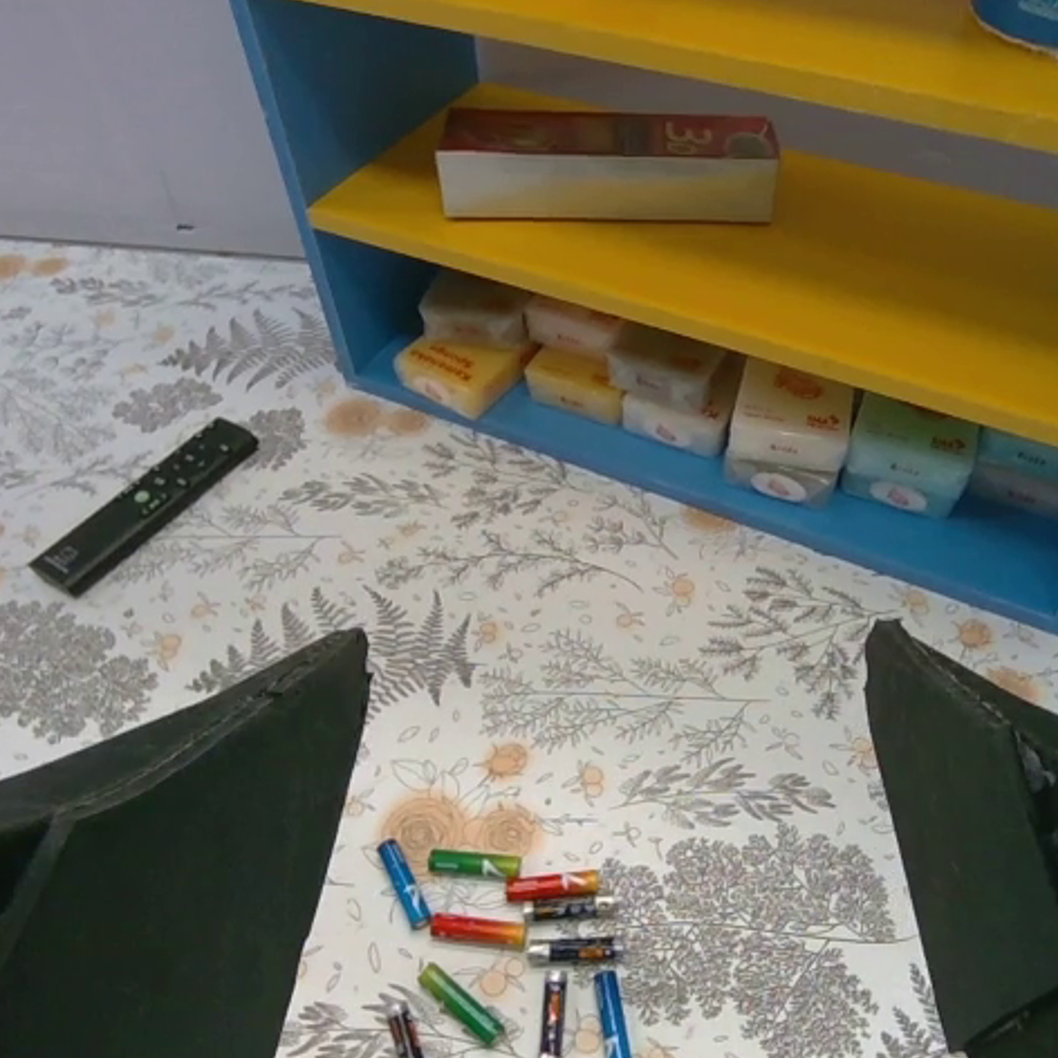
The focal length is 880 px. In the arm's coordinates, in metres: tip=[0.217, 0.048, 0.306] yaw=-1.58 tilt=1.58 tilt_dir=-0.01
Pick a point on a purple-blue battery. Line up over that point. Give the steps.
Purple-blue battery: pixel (391, 852)
Spot straight below the gripper: (624, 1026)
Error right in the image ≈ -0.112 m
Error up in the image ≈ 0.072 m
Image right, in the arm's axes = (cos(yaw), sin(yaw)) = (cos(-1.58), sin(-1.58)) = (-0.009, -1.000)
Image up, in the arm's axes = (-sin(yaw), cos(yaw)) = (1.000, -0.009)
Move = error right · image right + error up · image up = -0.112 · (-0.009, -1.000) + 0.072 · (1.000, -0.009) = (0.073, 0.111) m
Goal = tip + move = (0.217, 0.048) + (0.073, 0.111) = (0.290, 0.159) m
Distance to move = √(0.073² + 0.111²) = 0.133 m
Lined up already (within 0.02 m)? 0.133 ≥ 0.02, so no
